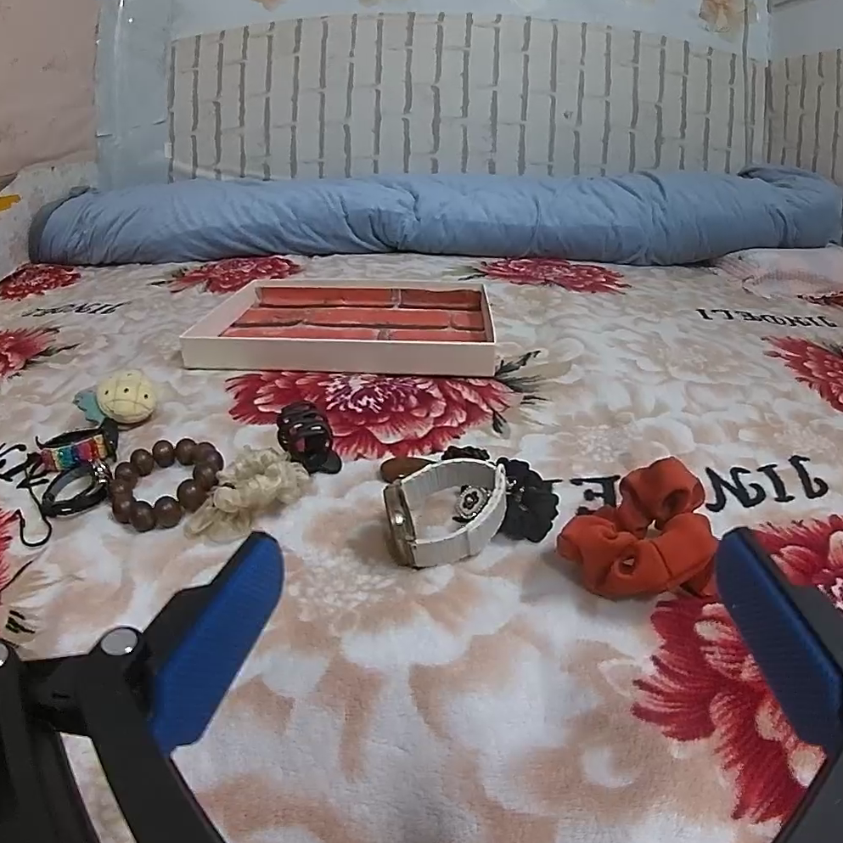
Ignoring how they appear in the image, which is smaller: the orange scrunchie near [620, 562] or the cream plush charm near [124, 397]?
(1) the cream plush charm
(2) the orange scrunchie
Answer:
(1) the cream plush charm
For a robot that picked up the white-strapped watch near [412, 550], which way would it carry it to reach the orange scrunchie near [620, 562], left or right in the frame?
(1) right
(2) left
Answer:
(1) right
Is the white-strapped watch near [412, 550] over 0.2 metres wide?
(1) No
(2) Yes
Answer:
(1) No
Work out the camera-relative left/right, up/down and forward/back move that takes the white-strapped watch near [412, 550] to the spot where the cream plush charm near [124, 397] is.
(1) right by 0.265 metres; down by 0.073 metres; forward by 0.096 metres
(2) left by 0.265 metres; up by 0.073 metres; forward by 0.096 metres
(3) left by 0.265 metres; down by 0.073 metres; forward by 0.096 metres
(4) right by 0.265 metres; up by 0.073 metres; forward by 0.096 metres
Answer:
(2) left by 0.265 metres; up by 0.073 metres; forward by 0.096 metres
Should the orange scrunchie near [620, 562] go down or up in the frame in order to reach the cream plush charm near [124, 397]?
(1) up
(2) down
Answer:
(1) up
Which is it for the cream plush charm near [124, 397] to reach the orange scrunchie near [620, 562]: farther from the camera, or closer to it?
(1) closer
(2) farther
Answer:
(1) closer
